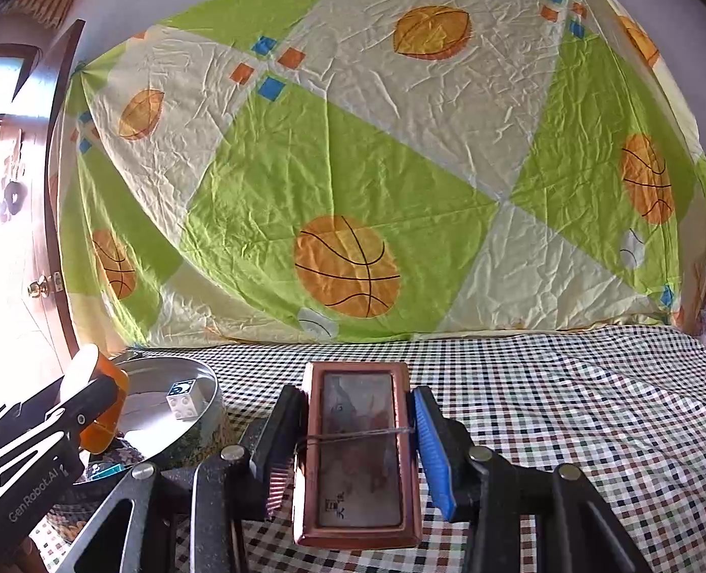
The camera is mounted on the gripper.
> Does the surface at (446, 382) or the surface at (192, 95) sit farther from the camera?
surface at (192, 95)
> which is nearer, the surface at (393, 567) or the surface at (516, 256)
surface at (393, 567)
> camera to the surface at (139, 382) distance pls
(Unit: millimetres) A rough figure will do. Number only.
337
> Roughly how far is the surface at (353, 269) from the surface at (516, 256) in the actual scene in millimetres? A rough figure will do. Number only.
243
